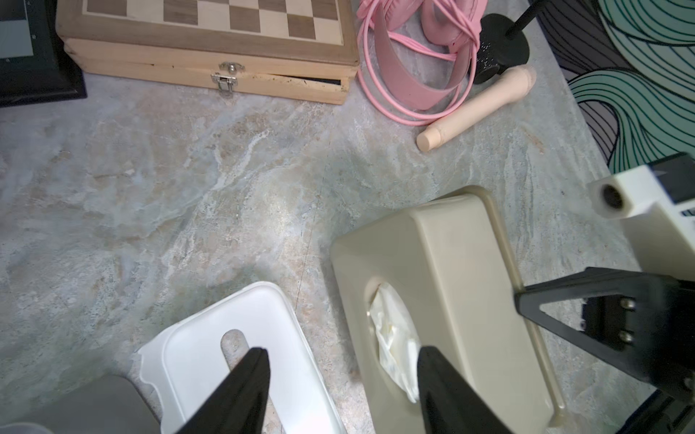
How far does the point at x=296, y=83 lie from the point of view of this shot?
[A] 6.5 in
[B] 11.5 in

B

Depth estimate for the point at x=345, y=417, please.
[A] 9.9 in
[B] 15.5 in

A

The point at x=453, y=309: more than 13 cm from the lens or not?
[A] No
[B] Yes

B

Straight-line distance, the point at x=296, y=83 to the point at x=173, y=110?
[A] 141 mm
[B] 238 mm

A

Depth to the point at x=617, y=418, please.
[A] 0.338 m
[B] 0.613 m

A

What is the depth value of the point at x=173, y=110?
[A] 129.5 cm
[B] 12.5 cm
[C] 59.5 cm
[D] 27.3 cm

D

